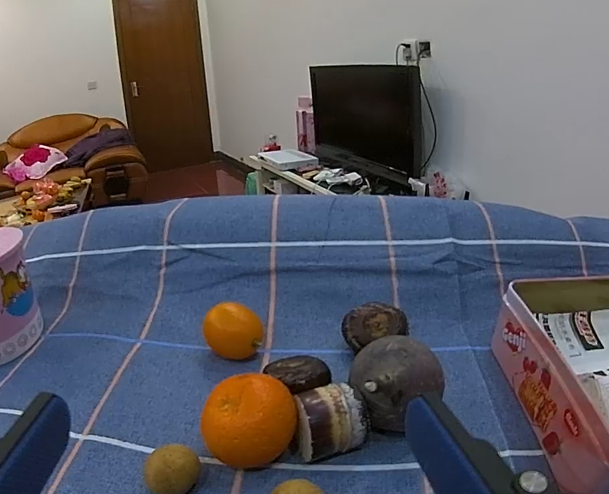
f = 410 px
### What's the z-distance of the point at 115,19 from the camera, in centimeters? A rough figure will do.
336 cm.

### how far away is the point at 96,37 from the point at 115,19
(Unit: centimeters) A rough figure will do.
27 cm.

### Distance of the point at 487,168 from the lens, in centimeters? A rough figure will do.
137 cm.

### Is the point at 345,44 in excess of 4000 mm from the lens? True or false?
False.

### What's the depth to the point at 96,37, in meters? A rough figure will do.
3.33 m.

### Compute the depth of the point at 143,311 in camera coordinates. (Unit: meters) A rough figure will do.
0.29 m.

